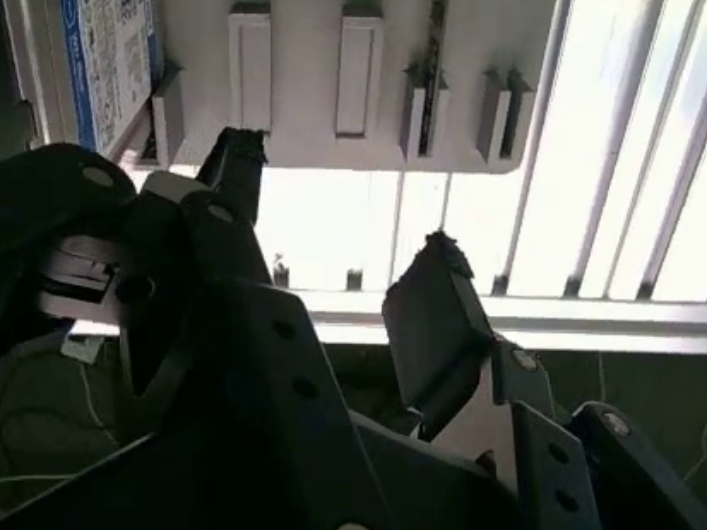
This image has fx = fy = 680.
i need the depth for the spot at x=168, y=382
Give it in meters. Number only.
0.097
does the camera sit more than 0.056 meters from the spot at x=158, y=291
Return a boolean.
True
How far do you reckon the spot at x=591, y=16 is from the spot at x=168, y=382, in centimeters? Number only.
27.4
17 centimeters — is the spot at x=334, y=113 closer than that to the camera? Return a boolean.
False
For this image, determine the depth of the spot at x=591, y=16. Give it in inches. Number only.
11.9
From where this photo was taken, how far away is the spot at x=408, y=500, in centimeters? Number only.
8.2
